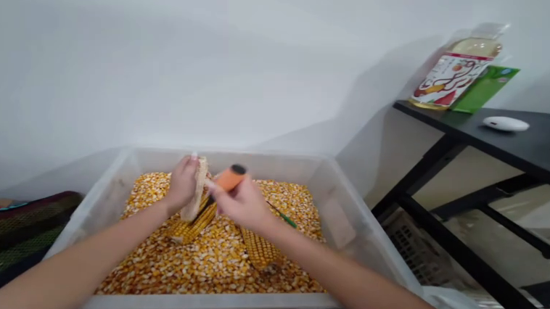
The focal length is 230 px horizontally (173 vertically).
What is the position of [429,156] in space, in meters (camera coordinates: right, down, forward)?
(0.295, 0.004, 0.510)

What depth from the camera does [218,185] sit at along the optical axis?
12.36 inches

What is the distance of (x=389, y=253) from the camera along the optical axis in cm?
39.5

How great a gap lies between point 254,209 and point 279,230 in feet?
0.155

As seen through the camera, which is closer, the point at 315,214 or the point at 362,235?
the point at 362,235

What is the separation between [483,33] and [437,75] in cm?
8.9

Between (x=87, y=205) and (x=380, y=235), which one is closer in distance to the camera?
(x=87, y=205)

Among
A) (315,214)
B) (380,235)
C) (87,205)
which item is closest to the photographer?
(87,205)

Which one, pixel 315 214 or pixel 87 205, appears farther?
pixel 315 214

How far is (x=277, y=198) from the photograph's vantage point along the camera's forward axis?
596 millimetres

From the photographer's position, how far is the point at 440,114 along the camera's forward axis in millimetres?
500

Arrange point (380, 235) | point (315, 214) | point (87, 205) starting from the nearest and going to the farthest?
1. point (87, 205)
2. point (380, 235)
3. point (315, 214)

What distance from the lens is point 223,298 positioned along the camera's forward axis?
0.913 ft

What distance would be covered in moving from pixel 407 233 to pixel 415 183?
501 mm

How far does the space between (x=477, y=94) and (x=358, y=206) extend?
35.4cm

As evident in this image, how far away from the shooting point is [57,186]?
531 millimetres

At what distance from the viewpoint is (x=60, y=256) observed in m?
0.213

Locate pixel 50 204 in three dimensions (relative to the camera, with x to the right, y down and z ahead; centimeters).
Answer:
(-56.9, 16.7, 49.6)

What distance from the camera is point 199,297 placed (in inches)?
10.66

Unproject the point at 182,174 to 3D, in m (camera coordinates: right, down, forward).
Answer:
(-0.163, 0.046, 0.378)

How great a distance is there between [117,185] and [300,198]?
43.7 cm

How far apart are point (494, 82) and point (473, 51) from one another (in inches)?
3.53

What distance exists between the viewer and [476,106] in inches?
20.21
